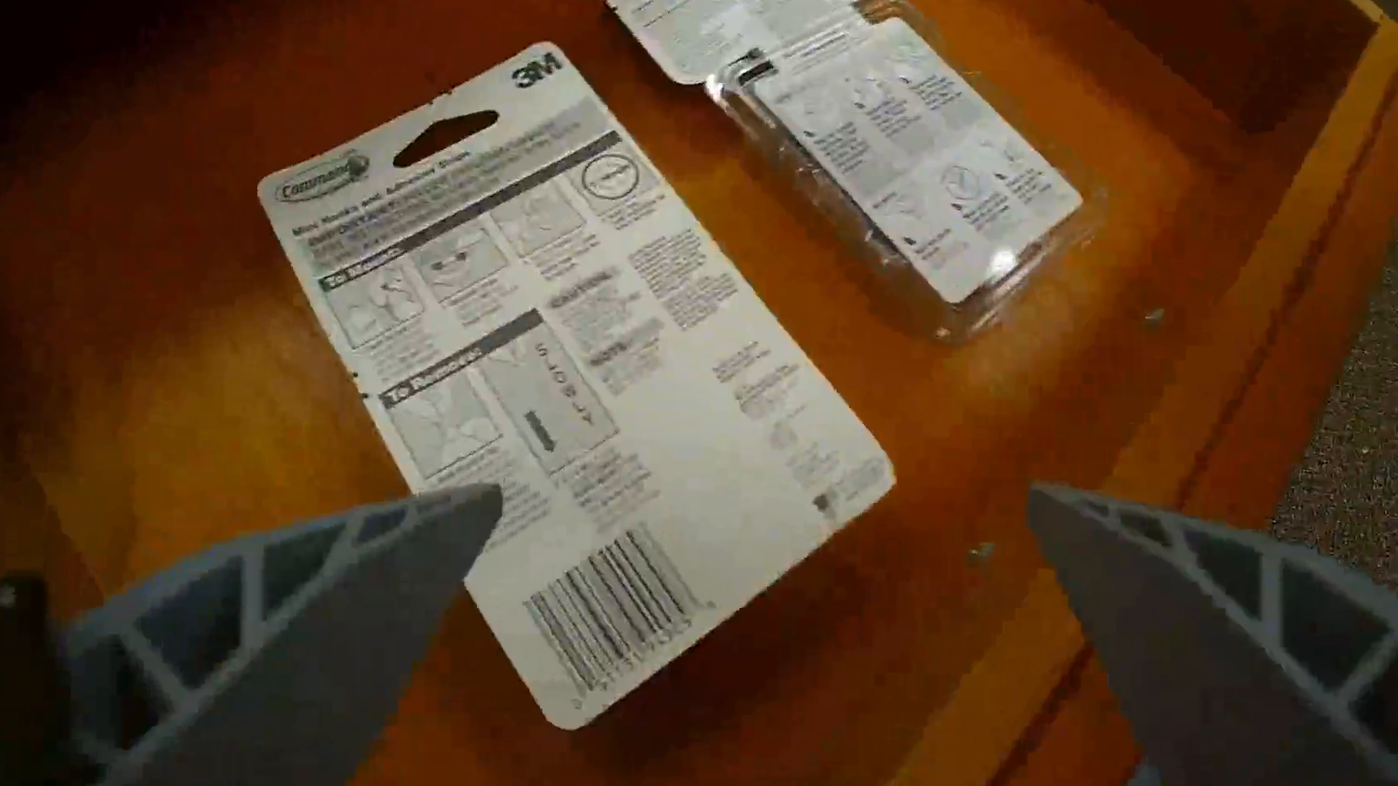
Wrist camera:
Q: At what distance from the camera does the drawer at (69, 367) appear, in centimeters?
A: Looks like 18.9 centimeters.
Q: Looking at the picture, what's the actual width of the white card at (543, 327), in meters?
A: Around 0.098 meters, I'd say.
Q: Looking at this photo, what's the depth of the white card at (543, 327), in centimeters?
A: Roughly 20.2 centimeters from the viewpoint.
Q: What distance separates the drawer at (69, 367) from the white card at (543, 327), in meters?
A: It's about 0.132 meters.
